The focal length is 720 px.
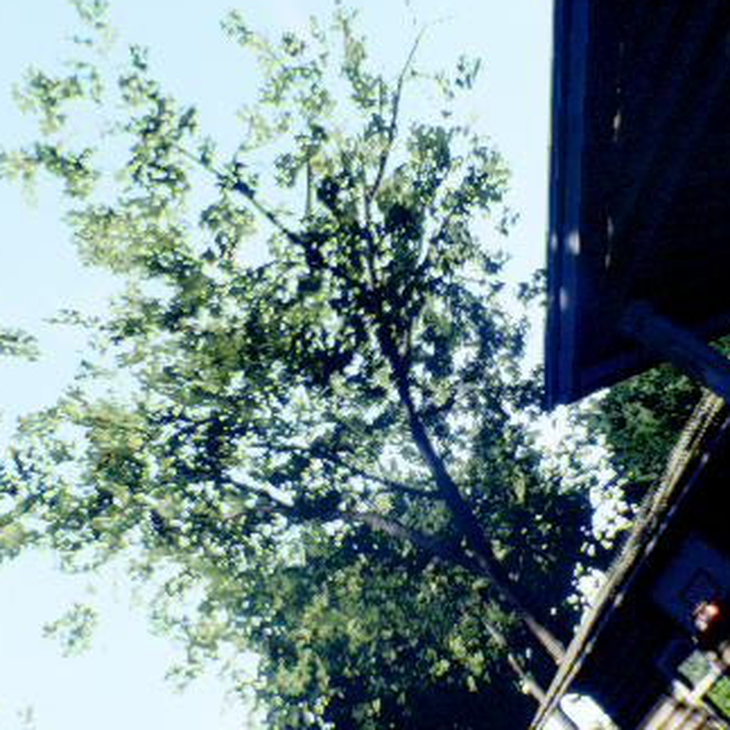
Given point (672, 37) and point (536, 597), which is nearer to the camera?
point (672, 37)

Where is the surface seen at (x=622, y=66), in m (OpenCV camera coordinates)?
(1.74, -1.99, 4.78)

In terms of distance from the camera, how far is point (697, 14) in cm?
430

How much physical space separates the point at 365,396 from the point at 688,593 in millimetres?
13374

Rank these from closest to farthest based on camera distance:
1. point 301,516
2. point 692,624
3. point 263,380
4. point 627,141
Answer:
point 627,141 < point 692,624 < point 263,380 < point 301,516

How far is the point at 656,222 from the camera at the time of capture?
4823 millimetres

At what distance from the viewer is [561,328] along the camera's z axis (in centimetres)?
506

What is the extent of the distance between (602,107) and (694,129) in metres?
0.65

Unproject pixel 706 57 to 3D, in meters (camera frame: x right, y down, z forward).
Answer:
(2.10, -1.88, 4.31)

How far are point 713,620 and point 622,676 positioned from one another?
2685 mm

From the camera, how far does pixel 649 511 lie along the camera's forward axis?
12546 millimetres

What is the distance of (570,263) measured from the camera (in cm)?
486

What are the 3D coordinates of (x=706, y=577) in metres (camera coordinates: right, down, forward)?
(5.25, 3.27, 10.40)

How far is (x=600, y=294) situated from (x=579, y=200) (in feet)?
2.89

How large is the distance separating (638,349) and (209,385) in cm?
1510

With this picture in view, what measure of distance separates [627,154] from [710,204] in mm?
774

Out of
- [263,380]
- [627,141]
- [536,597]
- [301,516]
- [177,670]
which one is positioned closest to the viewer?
[627,141]

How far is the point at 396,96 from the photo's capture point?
21574mm

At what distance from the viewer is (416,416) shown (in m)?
21.3

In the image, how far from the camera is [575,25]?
4.43 meters

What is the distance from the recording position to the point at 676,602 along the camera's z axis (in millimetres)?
10957

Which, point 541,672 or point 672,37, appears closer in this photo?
point 672,37
